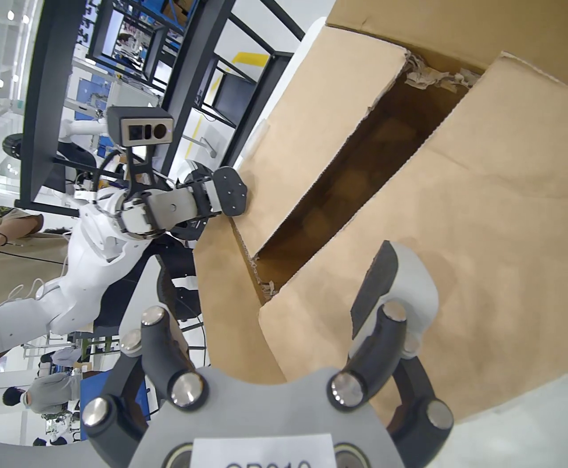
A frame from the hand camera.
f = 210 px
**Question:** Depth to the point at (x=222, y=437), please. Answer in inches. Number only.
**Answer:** 1.9

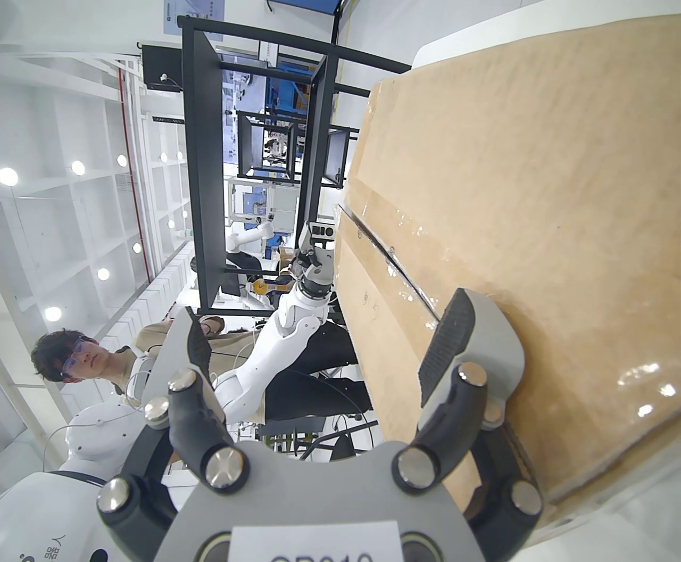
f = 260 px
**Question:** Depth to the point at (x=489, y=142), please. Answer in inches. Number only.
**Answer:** 3.9

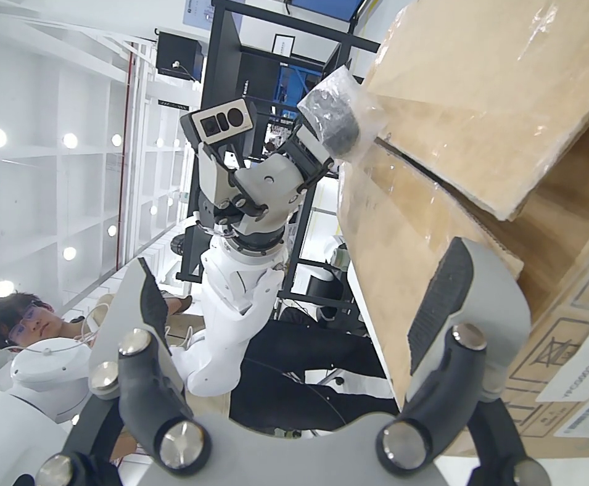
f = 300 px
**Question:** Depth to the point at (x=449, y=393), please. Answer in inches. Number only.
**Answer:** 2.5

